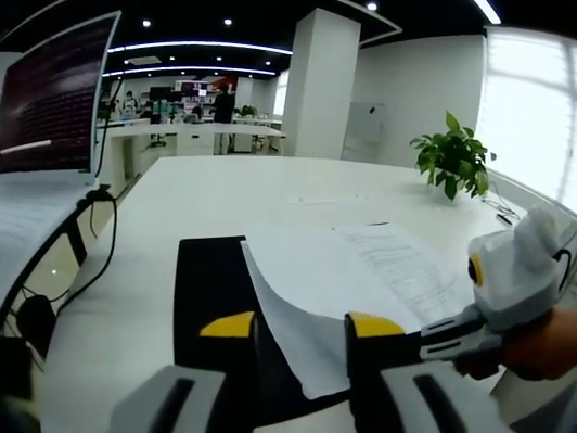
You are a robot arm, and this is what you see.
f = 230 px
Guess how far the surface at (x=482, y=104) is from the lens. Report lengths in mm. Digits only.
1610
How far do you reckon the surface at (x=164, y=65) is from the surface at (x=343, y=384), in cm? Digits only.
727.0
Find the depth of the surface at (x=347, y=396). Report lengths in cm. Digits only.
16.5
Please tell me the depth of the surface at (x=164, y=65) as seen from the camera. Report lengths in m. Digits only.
4.704
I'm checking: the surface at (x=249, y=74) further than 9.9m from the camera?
No.
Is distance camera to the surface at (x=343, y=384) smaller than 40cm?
Yes.
